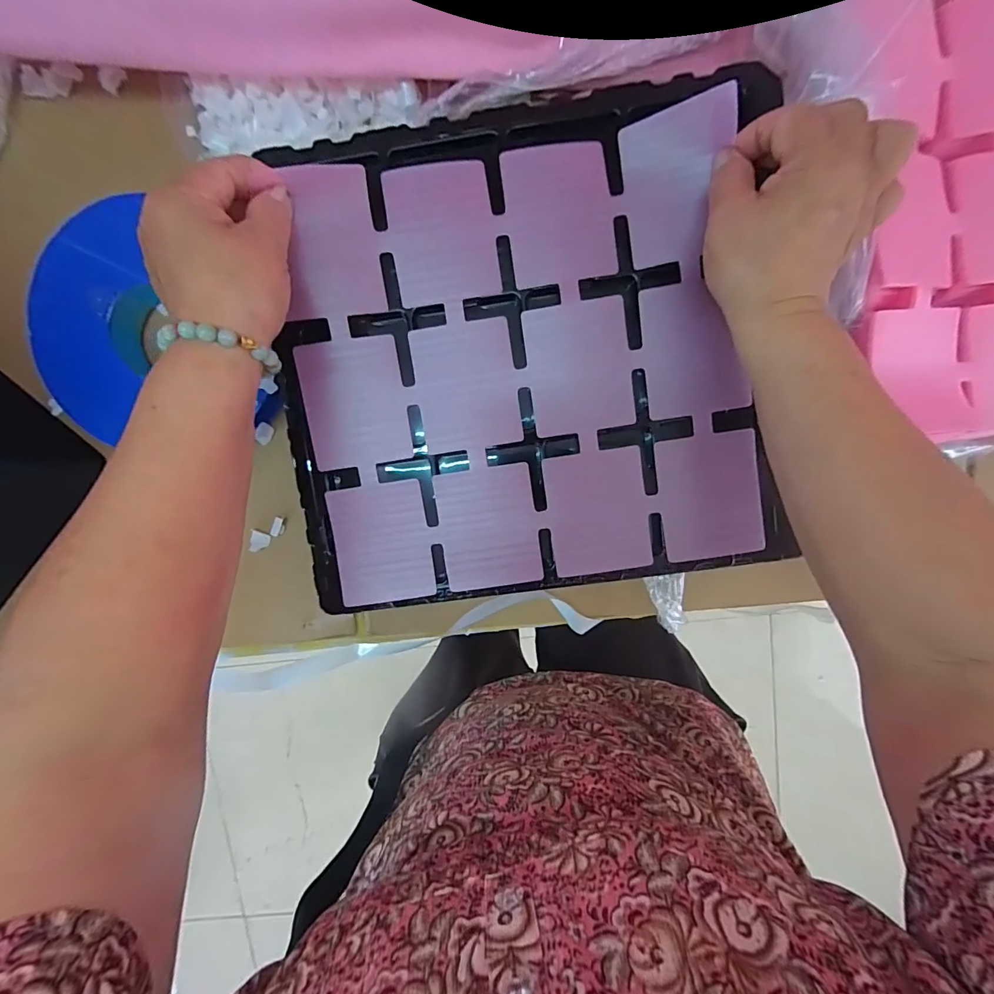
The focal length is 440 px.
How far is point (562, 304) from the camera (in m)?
0.299
